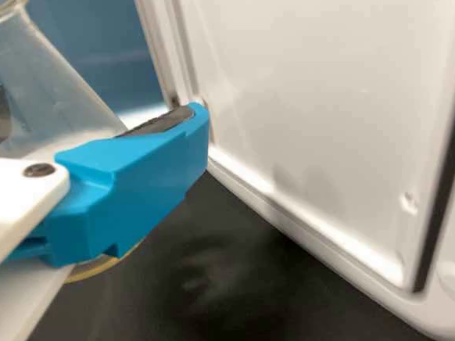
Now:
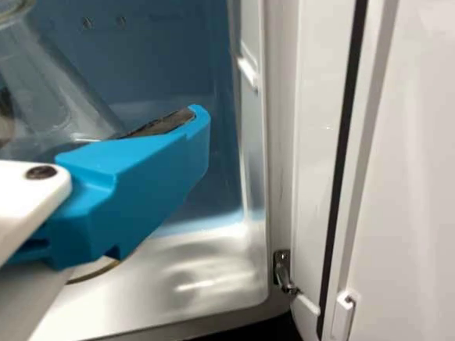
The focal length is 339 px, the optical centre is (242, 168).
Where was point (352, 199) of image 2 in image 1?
[174, 12]
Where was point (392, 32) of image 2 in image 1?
out of view
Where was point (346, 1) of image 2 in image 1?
out of view
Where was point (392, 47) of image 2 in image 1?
out of view
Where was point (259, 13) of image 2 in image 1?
out of view
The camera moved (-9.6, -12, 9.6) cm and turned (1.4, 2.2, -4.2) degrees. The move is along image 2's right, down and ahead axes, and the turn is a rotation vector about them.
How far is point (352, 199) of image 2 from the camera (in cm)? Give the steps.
Match in image 1: (174, 12)
Lens distortion: small
With the camera's turn undone = (174, 12) rotated by (-1.4, -2.2, 4.2) degrees = (173, 16)
Parallax in y = 16 - 199 = -183 px
Pixels from centre = 16 - 168 = -152 px
Depth = (focal length * move down - pixels from centre * move ahead) / parallax = (339 * (-12) - (-152) * 9.6) / (-183) = (-4068 - (-1459.2)) / (-183) = -2608.8 / (-183) = 14.3 cm
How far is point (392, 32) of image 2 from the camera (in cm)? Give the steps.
Match in image 1: out of view, so can't triangulate
Depth ~ 10.9 cm
